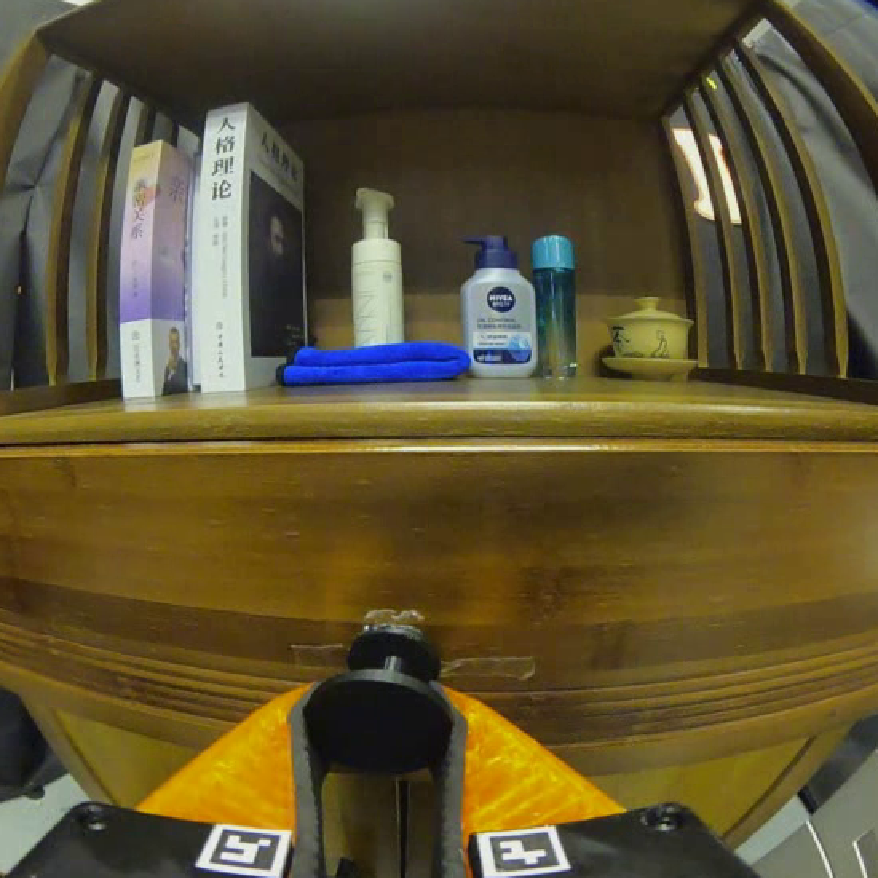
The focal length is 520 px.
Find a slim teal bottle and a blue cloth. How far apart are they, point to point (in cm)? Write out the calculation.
Slim teal bottle: at (549, 251), depth ≈ 37.5 cm
Blue cloth: at (415, 358), depth ≈ 36.5 cm
Difference across the image ≈ 16.1 cm
Depth difference = 37.5 - 36.5 = 1.0 cm
Distance = sqrt(difference across the image^2 + depth difference^2) = sqrt(16.1^2 + 1.0^2) = 16.1 cm
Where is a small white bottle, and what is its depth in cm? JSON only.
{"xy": [500, 331], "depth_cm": 39.1}
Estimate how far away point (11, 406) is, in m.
0.274
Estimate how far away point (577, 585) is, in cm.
16.3
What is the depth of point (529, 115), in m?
0.419
